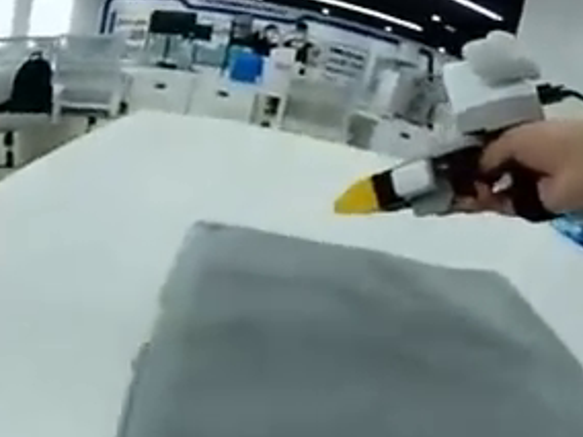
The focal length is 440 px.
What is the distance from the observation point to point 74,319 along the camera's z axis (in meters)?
0.24

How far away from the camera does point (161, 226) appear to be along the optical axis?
0.40m

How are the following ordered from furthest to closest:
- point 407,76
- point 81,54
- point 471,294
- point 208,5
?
point 208,5
point 407,76
point 81,54
point 471,294

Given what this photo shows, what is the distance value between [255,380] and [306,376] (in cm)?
3.2

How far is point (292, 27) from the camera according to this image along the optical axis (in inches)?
233.85

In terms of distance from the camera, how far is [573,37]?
300.5cm

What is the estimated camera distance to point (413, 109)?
359.0cm

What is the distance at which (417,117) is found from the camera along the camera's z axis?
141.30 inches

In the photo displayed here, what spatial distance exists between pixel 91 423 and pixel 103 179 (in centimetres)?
38.3

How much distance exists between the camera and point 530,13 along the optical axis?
362.5 centimetres

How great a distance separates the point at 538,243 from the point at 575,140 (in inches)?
24.63

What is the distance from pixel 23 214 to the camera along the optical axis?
0.37 metres

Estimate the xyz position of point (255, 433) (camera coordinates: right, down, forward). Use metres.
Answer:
(-0.018, 0.102, 0.190)

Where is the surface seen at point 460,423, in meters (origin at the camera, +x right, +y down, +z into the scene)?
(0.105, 0.120, 0.229)

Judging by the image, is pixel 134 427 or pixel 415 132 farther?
pixel 415 132

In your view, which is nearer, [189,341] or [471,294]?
[189,341]

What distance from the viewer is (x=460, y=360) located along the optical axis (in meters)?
0.30

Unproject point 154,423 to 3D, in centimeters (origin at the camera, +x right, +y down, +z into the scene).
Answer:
(-6.5, 9.4, 18.1)

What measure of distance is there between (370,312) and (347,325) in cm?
3.4

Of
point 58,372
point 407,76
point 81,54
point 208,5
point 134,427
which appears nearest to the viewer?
point 134,427

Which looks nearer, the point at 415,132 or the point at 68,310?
the point at 68,310

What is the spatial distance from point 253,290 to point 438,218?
0.45 meters
